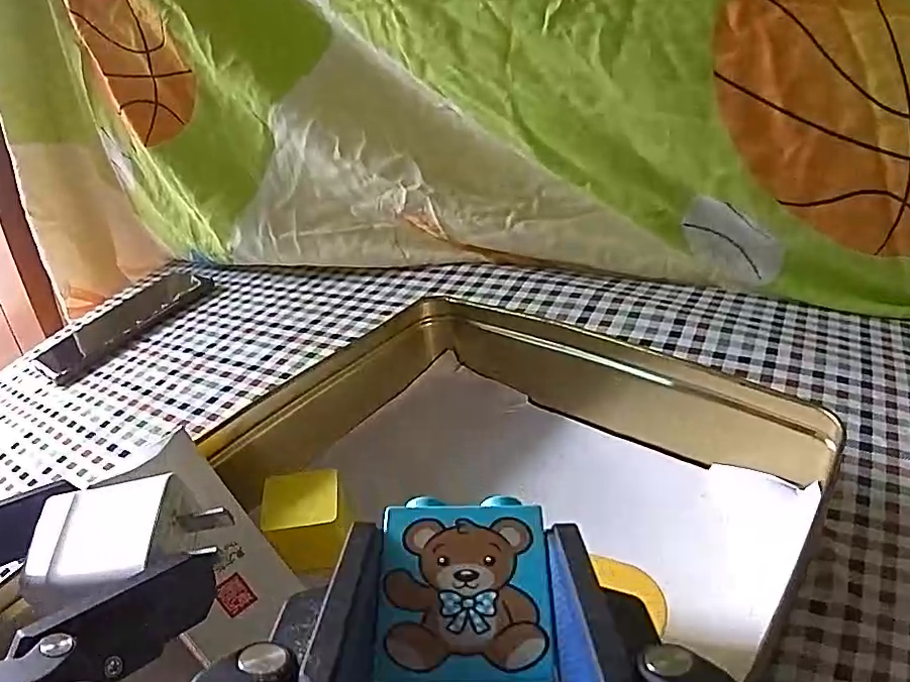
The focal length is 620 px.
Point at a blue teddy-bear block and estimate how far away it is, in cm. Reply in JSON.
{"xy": [466, 608], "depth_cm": 10.3}
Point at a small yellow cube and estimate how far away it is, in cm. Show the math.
Pixel: (303, 507)
Opposite edges: (306, 471), (306, 572)
Span in the image = 572 − 471 = 101 px
Physical span ≈ 3.7 cm
Depth = focal length × physical span ÷ span in the image = 620 × 3.7 ÷ 101 = 22.7 cm
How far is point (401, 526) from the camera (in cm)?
11.4
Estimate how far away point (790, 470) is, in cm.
20.2
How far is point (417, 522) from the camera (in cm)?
11.5
